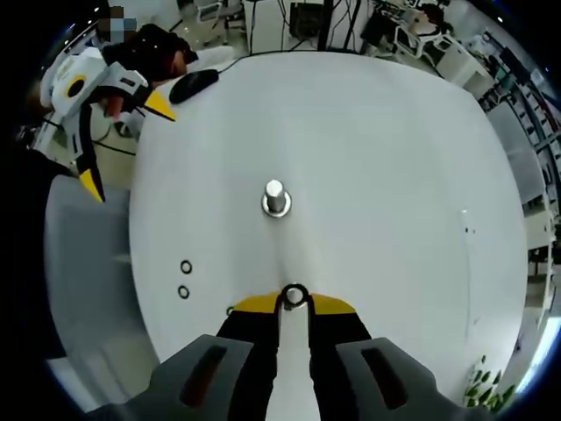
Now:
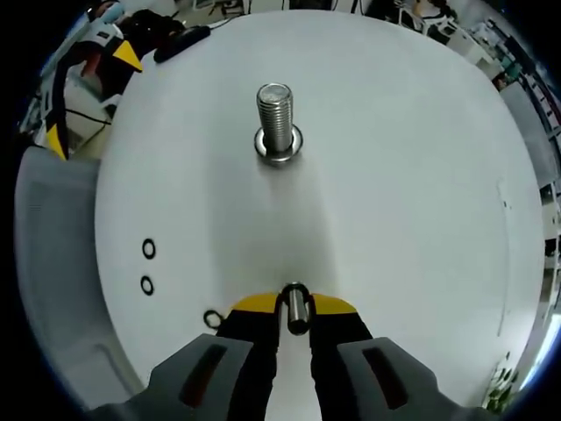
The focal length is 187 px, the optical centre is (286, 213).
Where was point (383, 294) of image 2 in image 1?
[344, 299]
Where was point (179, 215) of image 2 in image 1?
[210, 245]
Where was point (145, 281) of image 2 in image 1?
[182, 289]
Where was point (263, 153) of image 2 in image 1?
[266, 210]
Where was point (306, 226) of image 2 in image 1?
[293, 255]
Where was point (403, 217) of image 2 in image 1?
[360, 249]
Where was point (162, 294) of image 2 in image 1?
[196, 297]
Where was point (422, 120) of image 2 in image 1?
[389, 171]
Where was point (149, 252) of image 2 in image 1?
[186, 269]
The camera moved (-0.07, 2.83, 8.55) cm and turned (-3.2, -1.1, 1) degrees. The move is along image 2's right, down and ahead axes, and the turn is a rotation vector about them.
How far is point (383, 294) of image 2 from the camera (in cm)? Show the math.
In image 1: (344, 299)
Lens distortion: too large to triangulate
Depth ≈ 12.6 cm
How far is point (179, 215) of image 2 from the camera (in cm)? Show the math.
In image 1: (210, 245)
Lens distortion: too large to triangulate
Depth ≈ 13.9 cm
